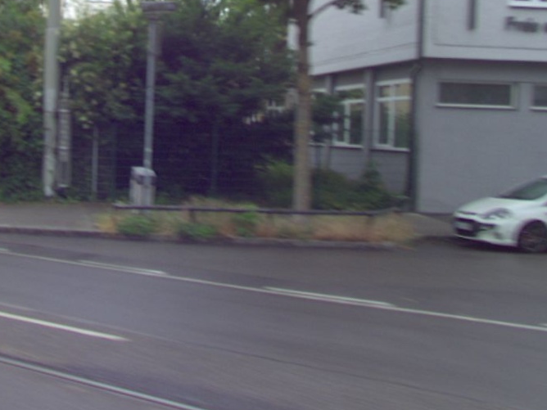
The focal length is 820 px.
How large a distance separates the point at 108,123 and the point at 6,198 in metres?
3.00

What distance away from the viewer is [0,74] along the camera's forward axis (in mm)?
17845

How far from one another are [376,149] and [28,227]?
460 inches

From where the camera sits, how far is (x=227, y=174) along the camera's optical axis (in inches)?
843

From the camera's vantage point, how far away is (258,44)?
788 inches

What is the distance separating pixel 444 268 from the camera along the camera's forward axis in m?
13.3

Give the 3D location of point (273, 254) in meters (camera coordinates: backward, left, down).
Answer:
(-13.74, 0.05, 0.79)

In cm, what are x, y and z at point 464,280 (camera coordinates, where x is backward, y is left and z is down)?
(-1214, -249, 97)

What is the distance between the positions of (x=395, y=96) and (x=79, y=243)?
12.8m

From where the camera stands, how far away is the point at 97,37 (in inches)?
738

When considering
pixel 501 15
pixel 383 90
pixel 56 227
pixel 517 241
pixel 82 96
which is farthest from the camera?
pixel 383 90

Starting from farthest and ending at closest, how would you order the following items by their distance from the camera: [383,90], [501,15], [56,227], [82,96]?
[383,90], [501,15], [82,96], [56,227]

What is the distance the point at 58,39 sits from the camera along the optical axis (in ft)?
61.0

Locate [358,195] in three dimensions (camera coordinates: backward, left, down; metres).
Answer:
(-21.06, -1.96, -0.25)

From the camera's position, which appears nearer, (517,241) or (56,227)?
(56,227)

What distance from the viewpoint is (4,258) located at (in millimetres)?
11131

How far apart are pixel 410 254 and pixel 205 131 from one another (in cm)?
757

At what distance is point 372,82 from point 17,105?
1024 cm

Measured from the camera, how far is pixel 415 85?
68.9ft

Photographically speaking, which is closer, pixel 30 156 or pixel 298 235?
pixel 298 235

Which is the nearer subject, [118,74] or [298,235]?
[298,235]

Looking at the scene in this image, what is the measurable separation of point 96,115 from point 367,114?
839cm

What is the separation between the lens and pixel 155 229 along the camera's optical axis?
48.9 ft
